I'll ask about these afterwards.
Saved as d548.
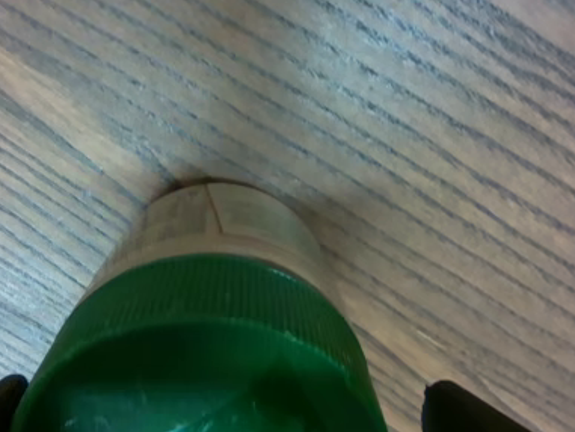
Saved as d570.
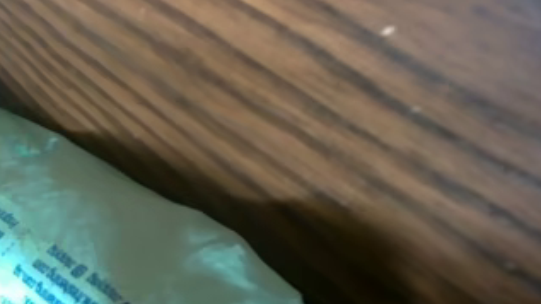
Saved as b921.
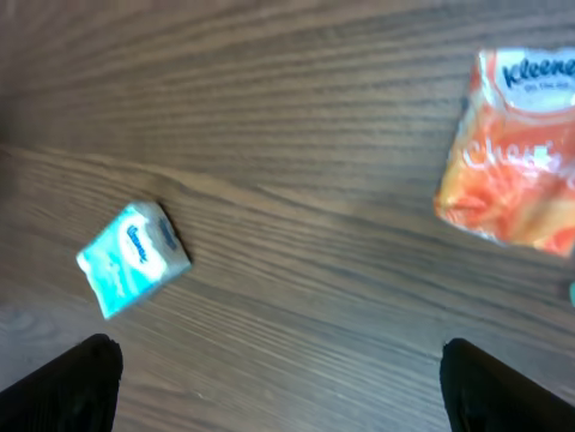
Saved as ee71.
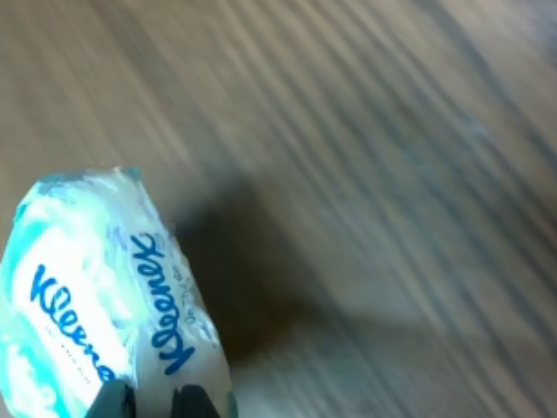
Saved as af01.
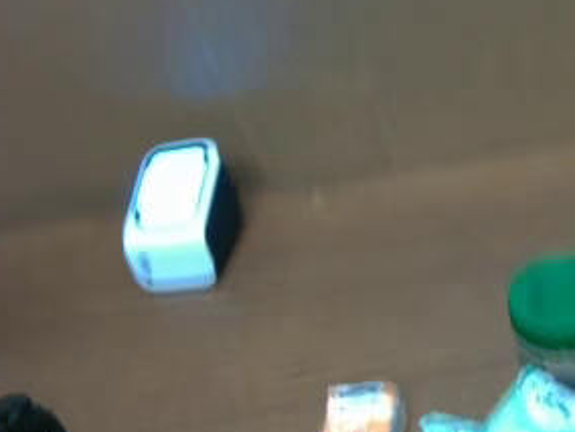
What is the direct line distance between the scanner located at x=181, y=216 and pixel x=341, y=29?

23.4 centimetres.

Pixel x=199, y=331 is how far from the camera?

61.4 centimetres.

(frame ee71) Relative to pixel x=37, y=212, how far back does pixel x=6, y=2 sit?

8.2 centimetres.

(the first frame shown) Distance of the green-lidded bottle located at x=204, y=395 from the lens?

7.4 centimetres.

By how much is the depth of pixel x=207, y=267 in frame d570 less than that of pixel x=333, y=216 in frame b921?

14.1 centimetres.

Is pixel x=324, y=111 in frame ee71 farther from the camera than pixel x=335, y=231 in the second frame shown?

Yes.

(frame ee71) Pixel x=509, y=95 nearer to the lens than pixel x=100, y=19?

Yes.

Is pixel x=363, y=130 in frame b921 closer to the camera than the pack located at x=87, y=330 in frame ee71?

No.

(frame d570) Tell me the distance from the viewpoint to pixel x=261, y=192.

7.7 centimetres.

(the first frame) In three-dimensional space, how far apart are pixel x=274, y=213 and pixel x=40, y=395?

8.5 centimetres.

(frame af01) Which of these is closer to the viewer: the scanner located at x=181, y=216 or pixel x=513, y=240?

Pixel x=513, y=240.

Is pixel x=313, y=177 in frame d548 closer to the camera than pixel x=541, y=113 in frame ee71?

No.

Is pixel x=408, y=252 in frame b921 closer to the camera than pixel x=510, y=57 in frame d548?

No.

